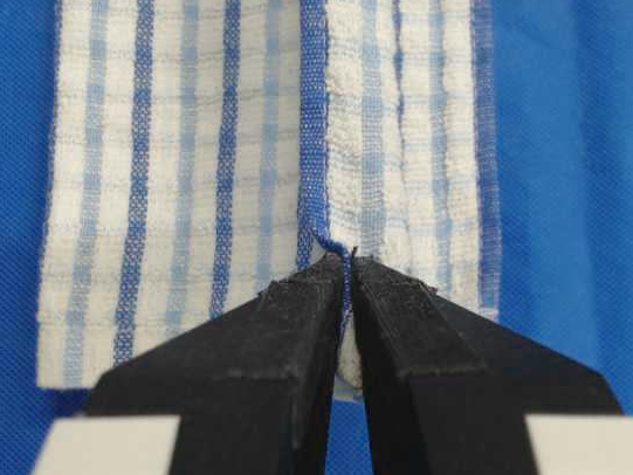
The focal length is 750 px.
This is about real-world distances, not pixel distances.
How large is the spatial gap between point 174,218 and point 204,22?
6.1 centimetres

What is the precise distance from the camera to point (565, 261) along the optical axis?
220mm

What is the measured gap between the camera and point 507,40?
22.5 cm

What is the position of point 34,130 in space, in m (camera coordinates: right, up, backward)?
(-0.087, 0.033, -0.230)

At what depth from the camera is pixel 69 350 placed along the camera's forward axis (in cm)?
21.0

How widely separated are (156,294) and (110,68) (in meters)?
0.070

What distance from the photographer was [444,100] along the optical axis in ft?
0.717

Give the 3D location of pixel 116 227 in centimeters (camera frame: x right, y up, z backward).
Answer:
(-5.9, 0.3, -21.9)

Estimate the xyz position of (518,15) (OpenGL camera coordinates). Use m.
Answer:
(0.062, 0.067, -0.227)

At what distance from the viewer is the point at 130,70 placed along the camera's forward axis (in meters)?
0.226

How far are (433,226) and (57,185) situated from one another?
0.109m

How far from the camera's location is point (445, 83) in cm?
21.9

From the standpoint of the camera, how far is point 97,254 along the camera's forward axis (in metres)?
0.217

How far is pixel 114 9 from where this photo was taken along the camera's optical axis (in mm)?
227

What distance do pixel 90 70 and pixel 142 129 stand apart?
2.3cm

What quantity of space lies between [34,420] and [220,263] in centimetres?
7.2

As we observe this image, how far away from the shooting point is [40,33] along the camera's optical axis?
9.09 inches

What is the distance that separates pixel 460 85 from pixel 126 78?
0.100 meters
